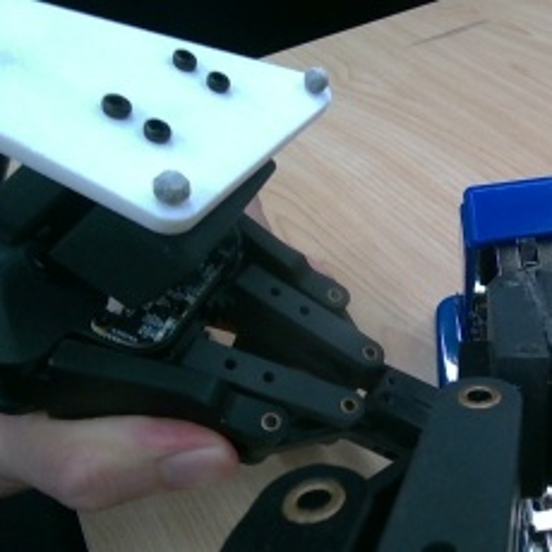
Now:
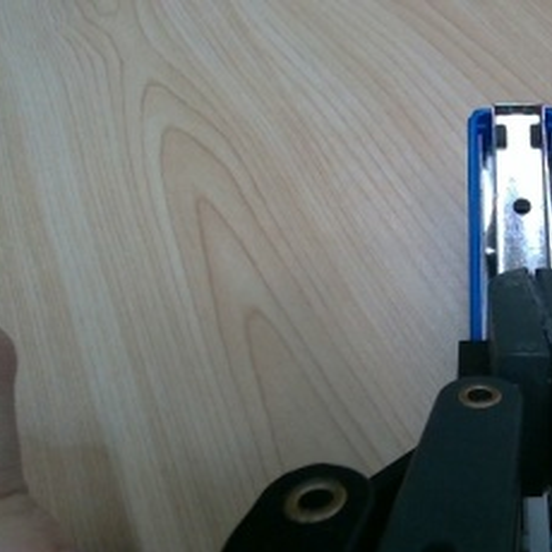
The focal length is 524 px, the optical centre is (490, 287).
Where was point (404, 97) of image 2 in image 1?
[393, 155]
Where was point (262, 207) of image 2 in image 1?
[317, 216]
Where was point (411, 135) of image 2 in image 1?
[400, 172]
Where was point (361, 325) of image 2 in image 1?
[386, 260]
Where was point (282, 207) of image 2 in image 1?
[329, 214]
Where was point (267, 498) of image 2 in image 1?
on the gripper
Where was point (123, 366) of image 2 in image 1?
hidden
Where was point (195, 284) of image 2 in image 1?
hidden
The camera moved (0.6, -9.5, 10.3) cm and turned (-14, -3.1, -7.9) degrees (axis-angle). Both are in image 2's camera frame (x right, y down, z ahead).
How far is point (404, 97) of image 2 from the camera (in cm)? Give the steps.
Same point in image 1: (393, 155)
Lens distortion: small
With the camera's turn undone = (393, 155) rotated by (14, 3.1, 7.9) degrees = (444, -3)
Disparity in y = -3 - 97 = -100 px
Pixels from centre = -3 - 287 = -290 px
Depth = (focal length × move down - pixels from centre × move ahead) / disparity = (524 × (-9.5) - (-290) × 10.3) / (-100) = (-4978 - (-2987)) / (-100) = -1991 / (-100) = 19.9 cm
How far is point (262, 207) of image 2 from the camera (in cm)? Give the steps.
Same point in image 1: (317, 216)
Lens distortion: small
With the camera's turn undone = (317, 216) rotated by (14, 3.1, 7.9) degrees = (358, 58)
Disparity in y = 58 - 207 = -149 px
Pixels from centre = 58 - 287 = -229 px
Depth = (focal length × move down - pixels from centre × move ahead) / disparity = (524 × (-9.5) - (-229) × 10.3) / (-149) = (-4978 - (-2358.7)) / (-149) = -2619.3 / (-149) = 17.6 cm
